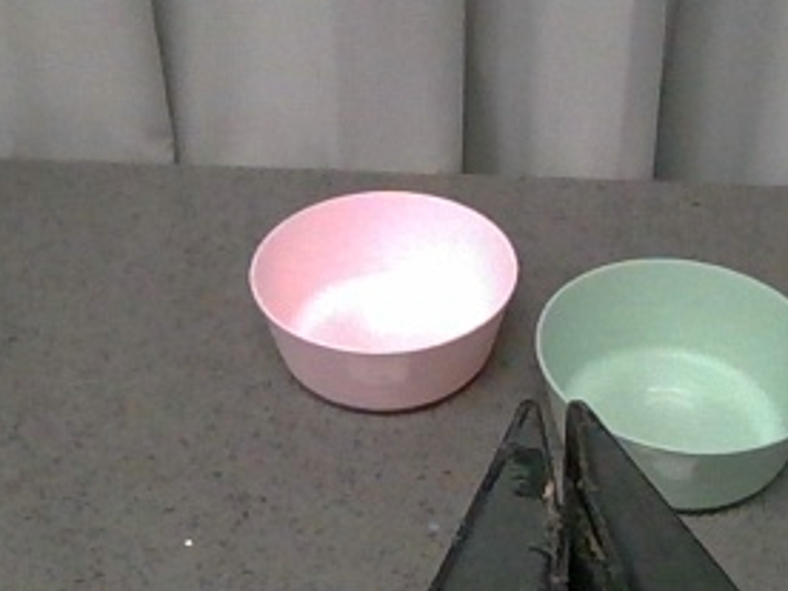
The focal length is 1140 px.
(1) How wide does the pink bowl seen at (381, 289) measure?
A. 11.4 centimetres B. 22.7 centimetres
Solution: A
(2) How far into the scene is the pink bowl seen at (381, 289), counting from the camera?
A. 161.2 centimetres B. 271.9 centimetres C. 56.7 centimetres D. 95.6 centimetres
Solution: C
